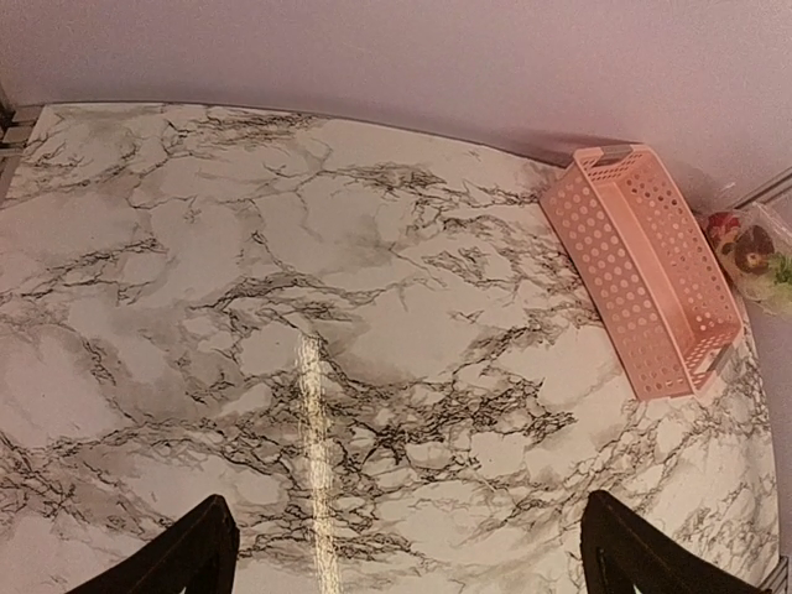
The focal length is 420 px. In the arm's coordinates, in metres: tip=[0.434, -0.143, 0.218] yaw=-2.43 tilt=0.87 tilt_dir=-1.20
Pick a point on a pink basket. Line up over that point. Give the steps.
Pink basket: at (647, 302)
Where the gripper would land: (299, 480)
Gap right in the picture ≈ 0.318 m
Gap up in the picture ≈ 0.153 m
Picture right, in the arm's axes = (cos(yaw), sin(yaw)) = (cos(-2.43), sin(-2.43)) = (-0.757, -0.653)
Picture up, in the arm's axes = (-sin(yaw), cos(yaw)) = (0.653, -0.757)
Move = gap right * picture right + gap up * picture up = 0.318 * (-0.757, -0.653) + 0.153 * (0.653, -0.757) = (-0.141, -0.323) m
Goal = tip + move = (0.434, -0.143) + (-0.141, -0.323) = (0.293, -0.466) m
Distance to move = sqrt((-0.141)^2 + (-0.323)^2) = 0.352 m
Lined up to begin with (within 0.02 m)? 0.352 >= 0.02, so no
